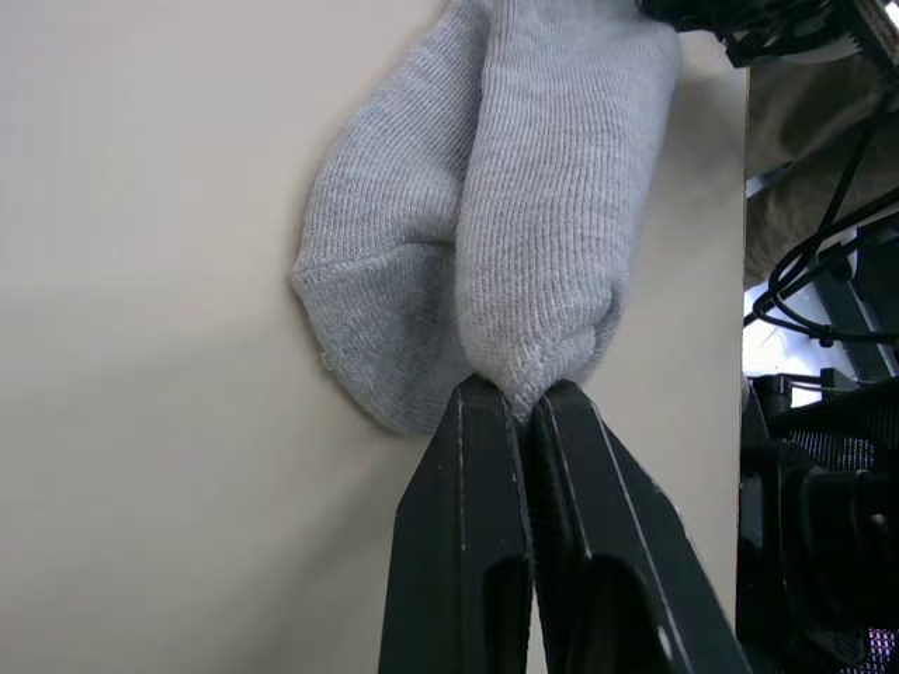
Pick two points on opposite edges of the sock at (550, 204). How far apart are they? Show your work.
Real span ~ 3.4 cm
Endpoints: (465, 191), (637, 218)
Span in pixels = sqrt((637 - 465)**2 + (218 - 191)**2) = 174 px
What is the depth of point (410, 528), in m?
0.063
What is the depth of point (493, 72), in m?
0.129
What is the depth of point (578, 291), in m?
0.086
